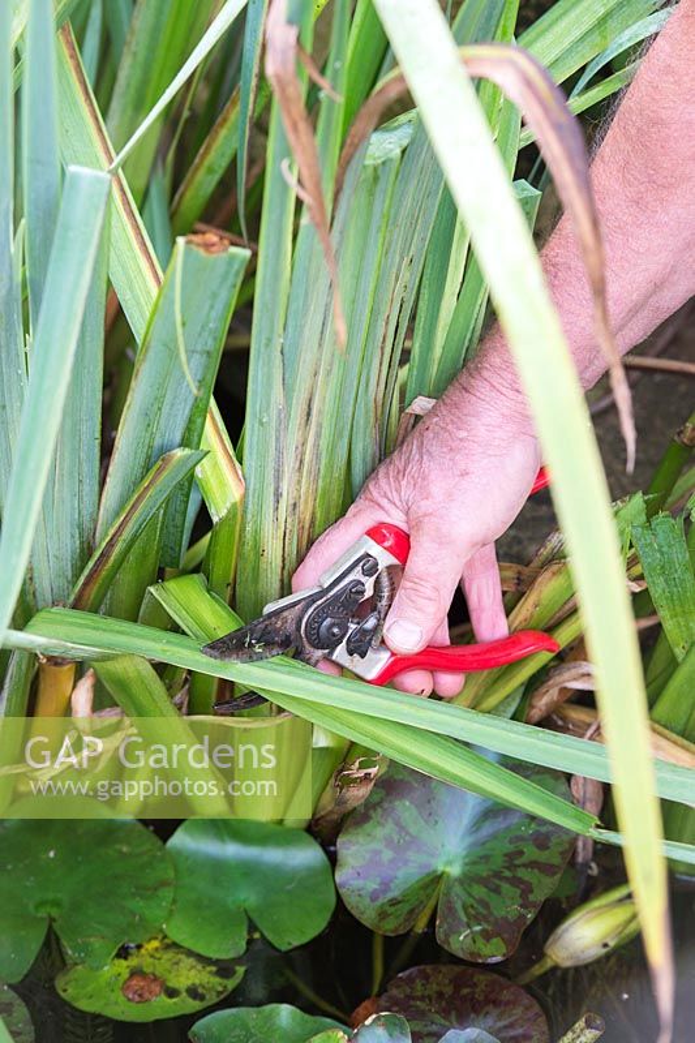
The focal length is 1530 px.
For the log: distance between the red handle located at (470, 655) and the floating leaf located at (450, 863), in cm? 14.9 cm
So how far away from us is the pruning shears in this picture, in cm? 84.4 cm
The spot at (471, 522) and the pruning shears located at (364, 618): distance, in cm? 8.1 cm
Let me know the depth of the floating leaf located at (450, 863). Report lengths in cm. 93.8 cm
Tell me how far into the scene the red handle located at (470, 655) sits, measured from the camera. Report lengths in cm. 87.4 cm
